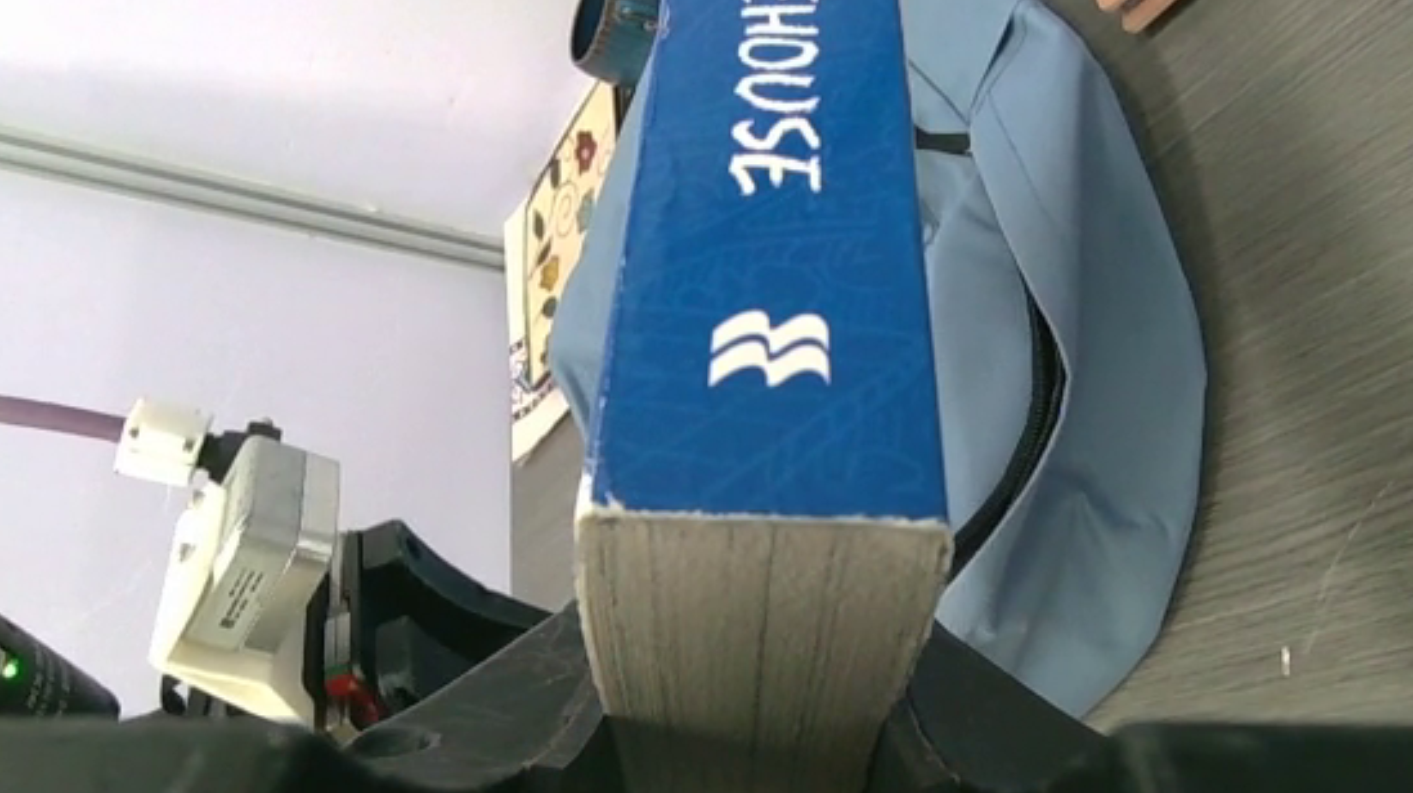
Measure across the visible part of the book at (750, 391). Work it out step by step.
Real size ≈ 2.5 cm
Opposite edges: (600, 391), (935, 391)
Apparent size = 935 − 600 = 335 px
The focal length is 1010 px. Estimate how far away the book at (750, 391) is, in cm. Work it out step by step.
Depth = focal length × real size ÷ apparent size = 1010 × 2.5 ÷ 335 = 7.5 cm
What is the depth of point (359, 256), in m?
1.06
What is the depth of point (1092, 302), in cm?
32.2
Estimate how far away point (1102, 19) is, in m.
0.41
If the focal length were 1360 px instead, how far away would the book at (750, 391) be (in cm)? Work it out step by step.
Depth = focal length × real size ÷ apparent size = 1360 × 2.5 ÷ 335 = 10.1 cm
